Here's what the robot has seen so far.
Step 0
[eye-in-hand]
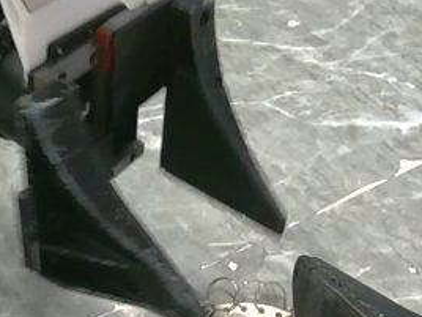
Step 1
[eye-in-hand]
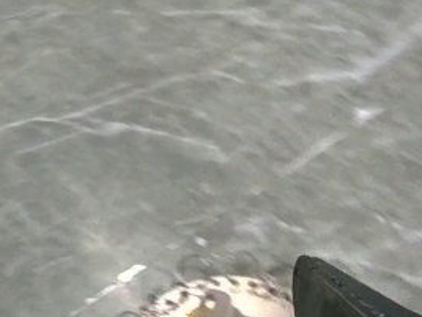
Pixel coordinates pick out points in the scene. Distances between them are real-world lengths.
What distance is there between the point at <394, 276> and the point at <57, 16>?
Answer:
Around 0.365 meters, point to point.
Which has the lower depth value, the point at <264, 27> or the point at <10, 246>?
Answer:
Going with the point at <10, 246>.
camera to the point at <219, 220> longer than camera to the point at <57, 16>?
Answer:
no
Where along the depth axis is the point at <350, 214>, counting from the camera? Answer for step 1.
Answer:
Looks like 0.435 meters.
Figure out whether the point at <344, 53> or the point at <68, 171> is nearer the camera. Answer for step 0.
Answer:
Looks like the point at <68, 171>.
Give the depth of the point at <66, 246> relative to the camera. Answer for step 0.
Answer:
Its depth is about 0.269 meters.
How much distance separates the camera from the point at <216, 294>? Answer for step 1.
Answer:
I'd estimate 0.399 meters.
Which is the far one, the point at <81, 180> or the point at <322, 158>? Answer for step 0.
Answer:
The point at <322, 158> is further away.
